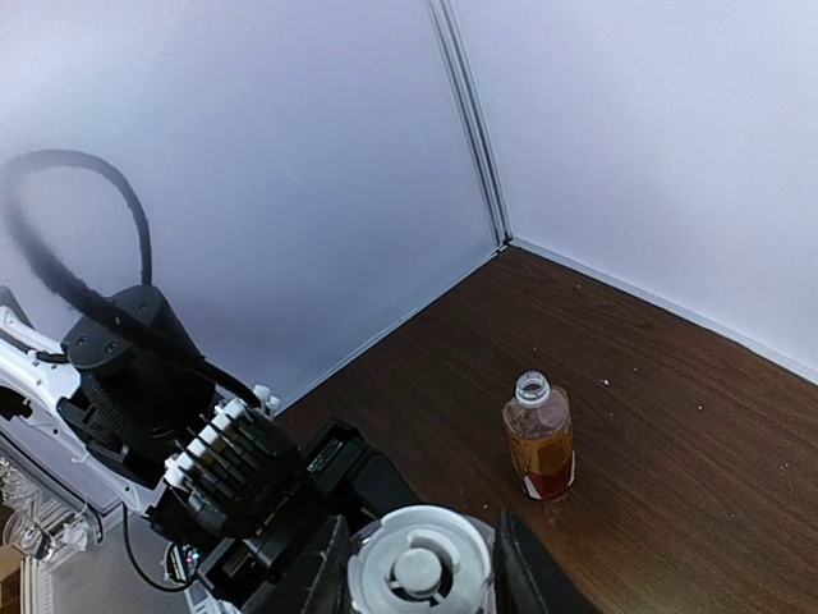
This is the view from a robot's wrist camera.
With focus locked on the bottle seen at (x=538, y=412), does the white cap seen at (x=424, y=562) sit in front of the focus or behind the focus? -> In front of the focus.
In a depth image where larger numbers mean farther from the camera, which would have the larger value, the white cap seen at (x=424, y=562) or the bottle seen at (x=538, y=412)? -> The bottle.
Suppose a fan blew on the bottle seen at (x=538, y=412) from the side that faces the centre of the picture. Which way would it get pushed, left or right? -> Right.
